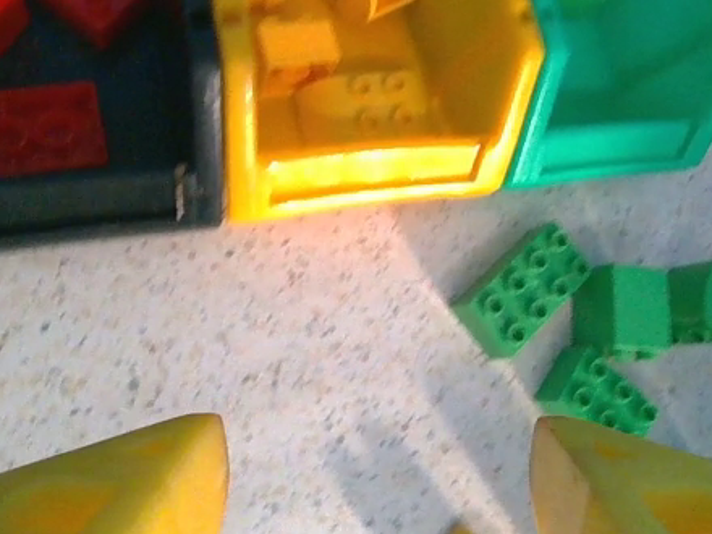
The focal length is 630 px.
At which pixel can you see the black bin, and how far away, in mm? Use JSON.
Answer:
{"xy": [46, 212], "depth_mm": 211}

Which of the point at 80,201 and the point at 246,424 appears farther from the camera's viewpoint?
the point at 246,424

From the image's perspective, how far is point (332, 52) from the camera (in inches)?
10.04

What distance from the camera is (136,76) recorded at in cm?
26.0

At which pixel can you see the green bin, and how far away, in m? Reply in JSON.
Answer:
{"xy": [628, 149], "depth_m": 0.292}

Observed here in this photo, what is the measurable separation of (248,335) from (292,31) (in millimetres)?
126

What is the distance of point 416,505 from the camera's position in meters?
0.274

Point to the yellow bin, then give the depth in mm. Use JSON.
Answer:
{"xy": [369, 178], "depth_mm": 249}

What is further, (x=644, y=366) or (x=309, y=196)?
(x=644, y=366)

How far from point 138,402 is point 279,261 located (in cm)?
7.8

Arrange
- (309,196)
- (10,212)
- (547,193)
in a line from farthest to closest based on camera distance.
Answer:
(547,193), (309,196), (10,212)

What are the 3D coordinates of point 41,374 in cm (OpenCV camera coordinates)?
(-11.6, 3.9, 23.7)

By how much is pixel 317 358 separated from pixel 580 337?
0.129 meters

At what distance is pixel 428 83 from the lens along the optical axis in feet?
0.982

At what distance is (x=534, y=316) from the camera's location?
280 millimetres

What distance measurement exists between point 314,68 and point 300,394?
135 mm

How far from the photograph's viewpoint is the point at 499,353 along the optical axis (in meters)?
0.283

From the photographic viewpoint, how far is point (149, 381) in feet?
0.816

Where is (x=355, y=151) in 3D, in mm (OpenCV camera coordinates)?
(0, -44, 239)

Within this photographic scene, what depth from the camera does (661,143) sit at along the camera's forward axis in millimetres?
298
